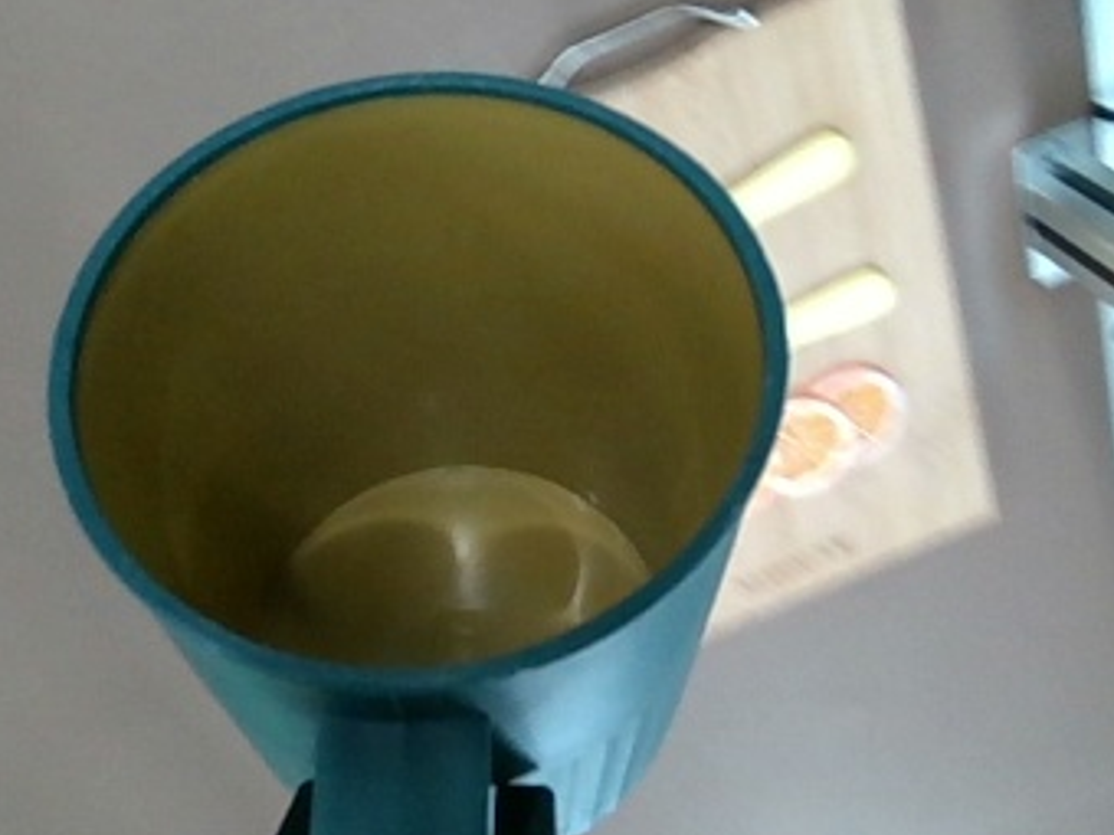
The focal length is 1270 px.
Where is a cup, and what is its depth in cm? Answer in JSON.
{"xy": [424, 610], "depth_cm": 20.2}
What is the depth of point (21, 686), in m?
0.684
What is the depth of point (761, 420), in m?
0.134
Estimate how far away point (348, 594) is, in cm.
20.2
